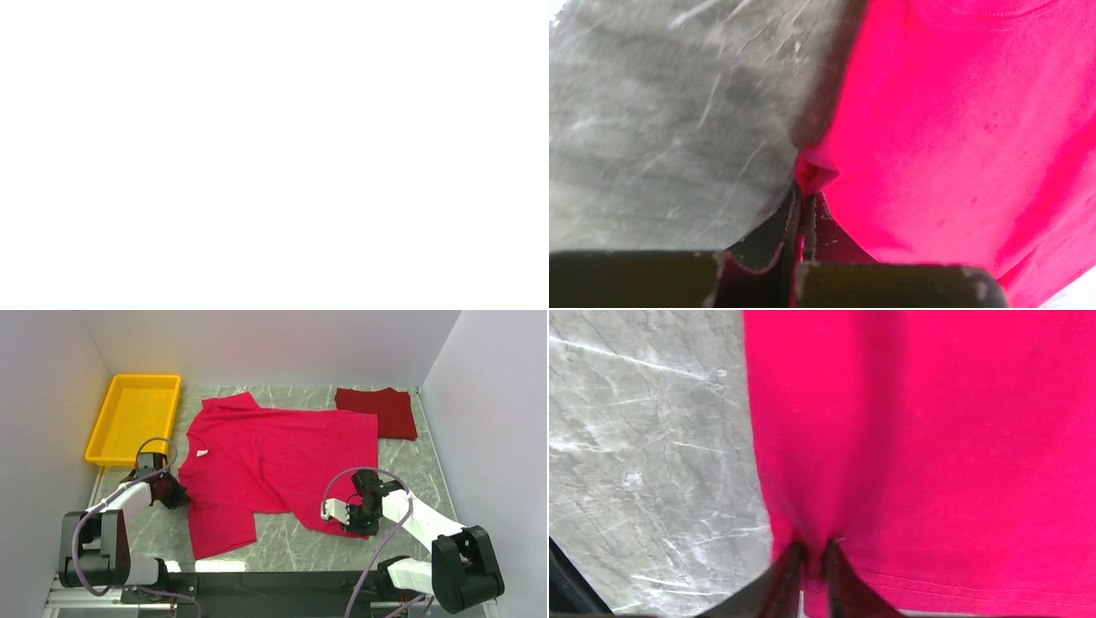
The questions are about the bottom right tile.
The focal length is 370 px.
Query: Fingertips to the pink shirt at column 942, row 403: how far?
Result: 7.4 cm.
